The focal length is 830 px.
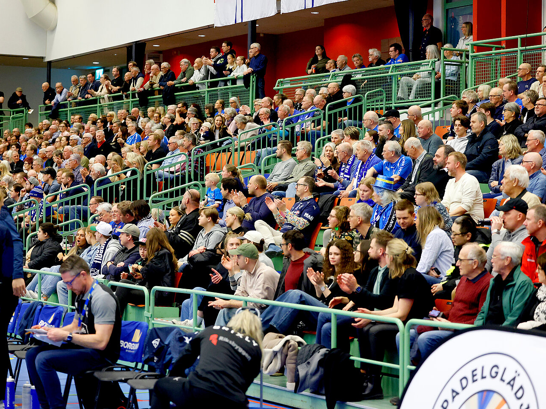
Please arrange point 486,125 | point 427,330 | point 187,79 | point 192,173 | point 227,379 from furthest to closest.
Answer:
point 187,79 → point 192,173 → point 486,125 → point 427,330 → point 227,379

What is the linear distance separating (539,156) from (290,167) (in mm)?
4478

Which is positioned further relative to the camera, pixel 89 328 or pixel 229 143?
pixel 229 143

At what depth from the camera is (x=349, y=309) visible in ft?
24.5

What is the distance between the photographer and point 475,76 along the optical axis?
1387 centimetres

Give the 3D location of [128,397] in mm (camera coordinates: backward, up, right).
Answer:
(-7101, -1635, -1222)

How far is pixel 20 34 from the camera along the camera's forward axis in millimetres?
28117

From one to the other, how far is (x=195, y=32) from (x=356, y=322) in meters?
16.7

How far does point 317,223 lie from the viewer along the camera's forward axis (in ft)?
33.5

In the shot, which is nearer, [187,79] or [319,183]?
[319,183]

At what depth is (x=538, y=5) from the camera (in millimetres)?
15476

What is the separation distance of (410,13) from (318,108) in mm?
3605

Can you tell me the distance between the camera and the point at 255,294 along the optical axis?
8.17m

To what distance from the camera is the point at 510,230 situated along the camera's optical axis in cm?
753

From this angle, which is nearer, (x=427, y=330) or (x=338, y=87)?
(x=427, y=330)

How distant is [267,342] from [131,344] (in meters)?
1.23

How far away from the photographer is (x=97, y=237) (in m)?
11.5

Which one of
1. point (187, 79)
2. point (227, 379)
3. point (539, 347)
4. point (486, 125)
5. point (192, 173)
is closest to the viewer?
point (539, 347)

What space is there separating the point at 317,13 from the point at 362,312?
50.4 ft

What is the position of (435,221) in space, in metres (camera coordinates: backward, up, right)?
(-8.06, -0.17, 1.59)

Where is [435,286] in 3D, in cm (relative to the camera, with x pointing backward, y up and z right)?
(-756, -75, 149)

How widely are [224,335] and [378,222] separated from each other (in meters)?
4.49

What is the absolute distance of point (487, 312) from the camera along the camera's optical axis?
6352 mm
